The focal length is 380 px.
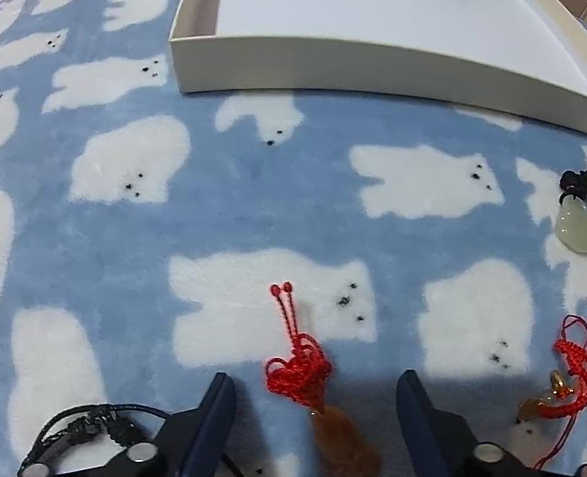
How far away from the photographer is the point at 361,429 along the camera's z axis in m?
0.12

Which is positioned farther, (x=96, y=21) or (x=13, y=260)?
(x=96, y=21)

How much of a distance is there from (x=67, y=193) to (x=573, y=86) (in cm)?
36.2

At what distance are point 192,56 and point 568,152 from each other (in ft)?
0.75

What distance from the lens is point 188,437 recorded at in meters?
0.08

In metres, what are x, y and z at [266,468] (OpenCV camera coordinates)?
(-0.010, 0.076, 0.109)

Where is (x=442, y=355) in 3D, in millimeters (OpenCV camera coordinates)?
(57, 44, 131)

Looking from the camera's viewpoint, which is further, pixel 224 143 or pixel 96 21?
pixel 96 21

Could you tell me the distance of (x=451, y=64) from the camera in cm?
16.5

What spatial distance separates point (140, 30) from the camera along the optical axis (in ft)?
0.67

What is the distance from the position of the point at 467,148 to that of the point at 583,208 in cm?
7.8

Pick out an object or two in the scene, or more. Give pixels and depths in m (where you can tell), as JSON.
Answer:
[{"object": "red knotted cord", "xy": [313, 387]}, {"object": "blue blanket", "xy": [252, 185], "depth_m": 0.157}, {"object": "black cord bracelet", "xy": [93, 426]}, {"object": "white tray", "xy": [374, 54], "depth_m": 0.163}]

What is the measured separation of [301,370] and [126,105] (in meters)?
0.16

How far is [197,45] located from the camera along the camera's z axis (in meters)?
0.15

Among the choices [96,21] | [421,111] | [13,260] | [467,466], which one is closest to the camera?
[467,466]

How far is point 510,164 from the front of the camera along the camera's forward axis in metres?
0.18

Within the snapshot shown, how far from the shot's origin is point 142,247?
0.14 meters

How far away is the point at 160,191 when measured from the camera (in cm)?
15.3
